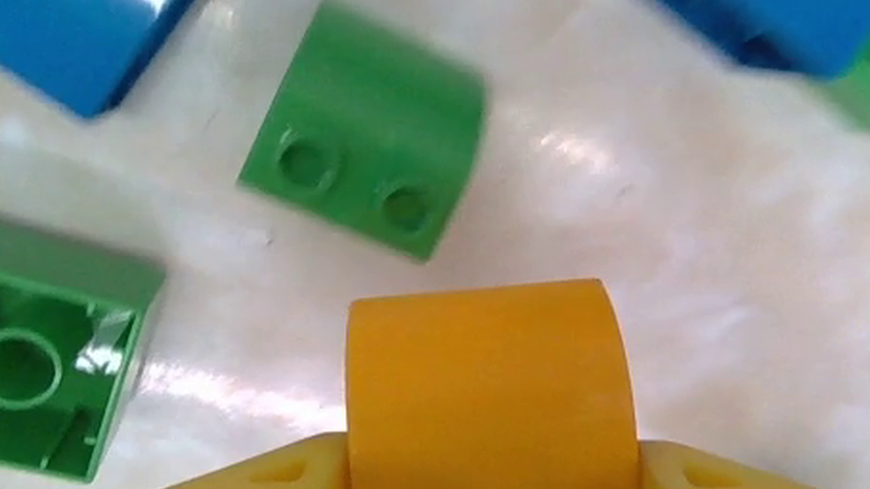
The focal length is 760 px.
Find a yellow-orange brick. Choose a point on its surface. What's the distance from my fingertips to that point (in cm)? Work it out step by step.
Where the fingertips would meet: at (496, 475), depth: about 9.4 cm
Yellow-orange brick: at (488, 444), depth: about 8.4 cm
Forward = object depth - fingertip depth = 8.4 - 9.4 = -1.0 cm
Right of the fingertips: about -0.1 cm
Down from the fingertips: about -0.7 cm
Distance = sqrt(forward^2 + right^2 + down^2) = sqrt((-1.0)^2 + (-0.1)^2 + (-0.7)^2) = 1.2 cm
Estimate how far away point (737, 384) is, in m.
0.170
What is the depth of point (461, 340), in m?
0.090
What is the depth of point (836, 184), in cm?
16.3
